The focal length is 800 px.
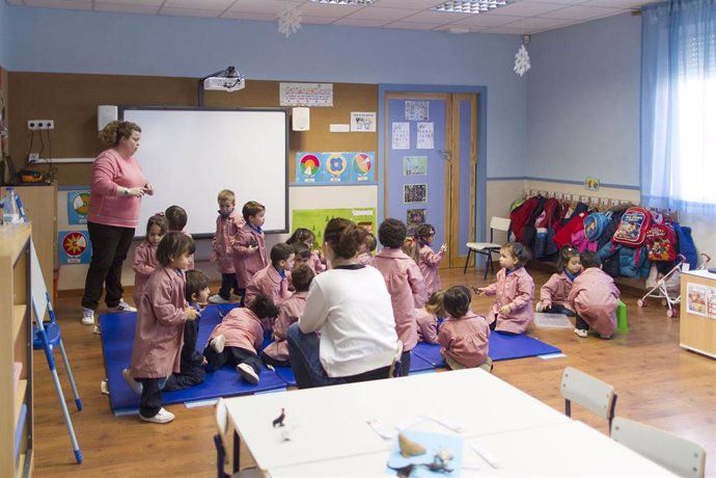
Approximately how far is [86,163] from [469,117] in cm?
418

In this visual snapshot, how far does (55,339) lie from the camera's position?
386 cm

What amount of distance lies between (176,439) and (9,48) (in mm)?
4650

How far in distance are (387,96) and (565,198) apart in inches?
86.9

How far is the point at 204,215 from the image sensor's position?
7793 millimetres

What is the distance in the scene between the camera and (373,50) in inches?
333

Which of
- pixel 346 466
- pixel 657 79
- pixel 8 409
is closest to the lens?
pixel 346 466

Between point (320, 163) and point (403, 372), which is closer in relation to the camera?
point (403, 372)

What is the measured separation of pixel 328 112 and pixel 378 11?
4.07ft

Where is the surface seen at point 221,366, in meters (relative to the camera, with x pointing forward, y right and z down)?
(5.04, -0.86, 0.80)

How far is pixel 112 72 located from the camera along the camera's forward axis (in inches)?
293

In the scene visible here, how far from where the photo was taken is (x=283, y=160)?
8055 mm

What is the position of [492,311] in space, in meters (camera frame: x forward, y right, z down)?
(6.32, 1.06, 0.57)

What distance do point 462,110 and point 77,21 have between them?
415 centimetres

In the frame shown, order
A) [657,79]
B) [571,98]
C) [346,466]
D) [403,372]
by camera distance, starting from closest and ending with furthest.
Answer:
[346,466] < [403,372] < [657,79] < [571,98]

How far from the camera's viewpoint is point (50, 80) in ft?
23.7

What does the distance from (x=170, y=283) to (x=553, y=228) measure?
17.1 ft

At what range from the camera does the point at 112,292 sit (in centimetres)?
654

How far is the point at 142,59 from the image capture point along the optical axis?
7.55m

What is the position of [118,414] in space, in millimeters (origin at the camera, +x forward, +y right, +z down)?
(4332, -1299, 950)

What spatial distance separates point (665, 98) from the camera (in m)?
7.07

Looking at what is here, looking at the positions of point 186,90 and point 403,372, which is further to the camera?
point 186,90

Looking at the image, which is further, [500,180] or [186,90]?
[500,180]
